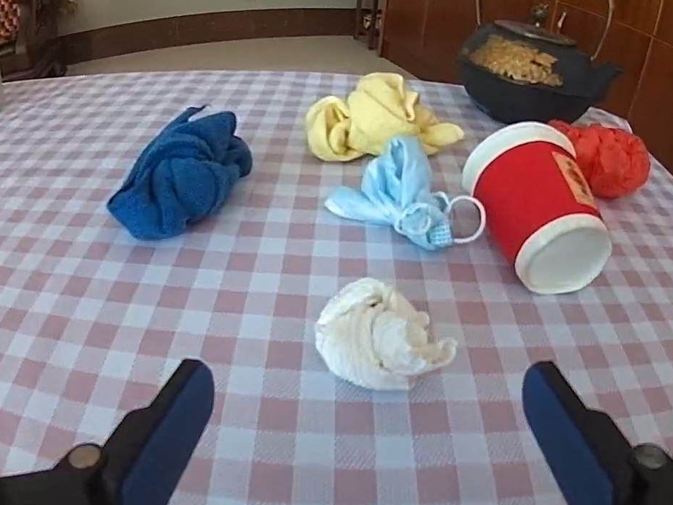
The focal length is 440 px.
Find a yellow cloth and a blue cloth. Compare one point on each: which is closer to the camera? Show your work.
Yellow cloth: pixel (382, 108), depth ≈ 28.7 cm
Blue cloth: pixel (186, 173), depth ≈ 21.6 cm
Depths: 21.6 < 28.7
Closer: blue cloth
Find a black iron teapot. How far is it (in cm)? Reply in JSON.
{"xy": [518, 69], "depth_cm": 35.2}
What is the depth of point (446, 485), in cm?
13.7
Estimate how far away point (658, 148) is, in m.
0.974
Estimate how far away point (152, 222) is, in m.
0.209
